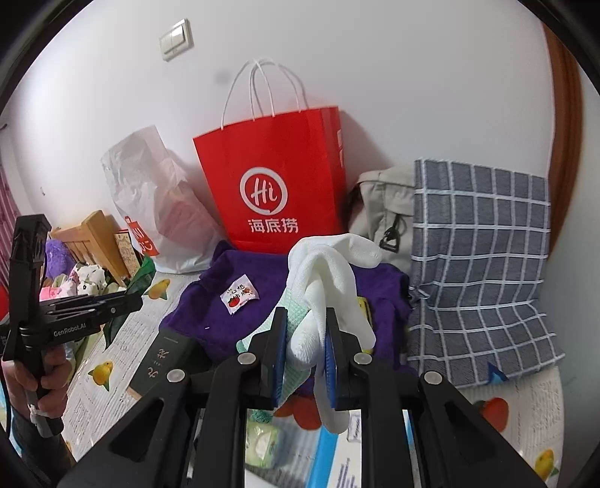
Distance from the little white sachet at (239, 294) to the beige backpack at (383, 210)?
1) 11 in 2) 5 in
1)
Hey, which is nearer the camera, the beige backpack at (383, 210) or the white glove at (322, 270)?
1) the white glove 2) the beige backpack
1)
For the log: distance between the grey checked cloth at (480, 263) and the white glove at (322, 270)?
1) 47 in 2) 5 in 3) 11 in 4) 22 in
3)
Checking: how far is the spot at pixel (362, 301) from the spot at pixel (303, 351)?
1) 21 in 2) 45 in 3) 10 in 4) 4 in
3)
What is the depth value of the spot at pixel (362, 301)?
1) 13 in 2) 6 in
1)
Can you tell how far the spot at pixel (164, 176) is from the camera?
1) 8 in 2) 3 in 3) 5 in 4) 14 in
4)
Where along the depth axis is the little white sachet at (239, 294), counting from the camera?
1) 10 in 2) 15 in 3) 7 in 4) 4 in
2)
